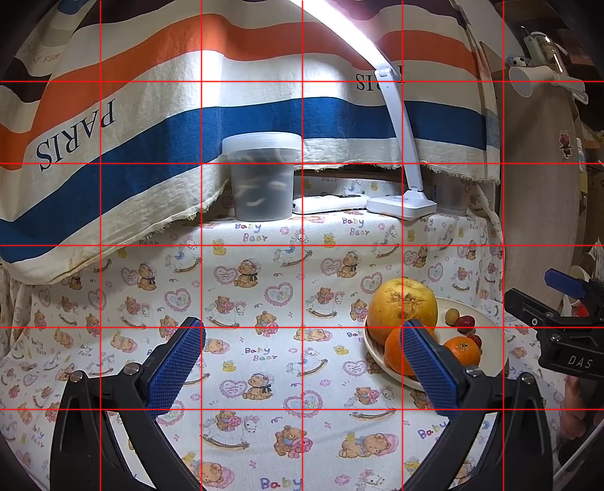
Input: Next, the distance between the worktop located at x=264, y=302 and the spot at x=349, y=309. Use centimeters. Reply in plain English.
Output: The segment joining the worktop located at x=264, y=302 and the spot at x=349, y=309 has a length of 12.0 centimeters.
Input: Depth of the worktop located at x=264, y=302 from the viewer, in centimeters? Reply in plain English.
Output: The worktop located at x=264, y=302 lies at roughly 28.9 centimeters from the camera.
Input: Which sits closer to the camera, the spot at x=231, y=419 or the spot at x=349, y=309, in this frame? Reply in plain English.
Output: Comparing the spot at x=231, y=419 and the spot at x=349, y=309, the smaller distance from the camera belongs to the spot at x=231, y=419.
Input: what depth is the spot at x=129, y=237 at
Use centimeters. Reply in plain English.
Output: From the lens, the spot at x=129, y=237 is about 19.3 centimeters away.
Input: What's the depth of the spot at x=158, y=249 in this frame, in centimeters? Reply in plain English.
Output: From the viewpoint of this photo, the spot at x=158, y=249 is 23.7 centimeters away.
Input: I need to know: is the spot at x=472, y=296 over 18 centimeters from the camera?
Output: Yes
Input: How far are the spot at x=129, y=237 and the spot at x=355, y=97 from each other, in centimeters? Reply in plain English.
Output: The straight-line distance between the spot at x=129, y=237 and the spot at x=355, y=97 is 40.5 centimeters.
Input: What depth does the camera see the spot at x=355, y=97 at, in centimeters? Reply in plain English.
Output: The depth of the spot at x=355, y=97 is 33.7 centimeters.
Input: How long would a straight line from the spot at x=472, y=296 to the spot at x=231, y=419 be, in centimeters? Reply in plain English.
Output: The spot at x=472, y=296 and the spot at x=231, y=419 are 42.5 centimeters apart.
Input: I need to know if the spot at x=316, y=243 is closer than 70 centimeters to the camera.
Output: Yes
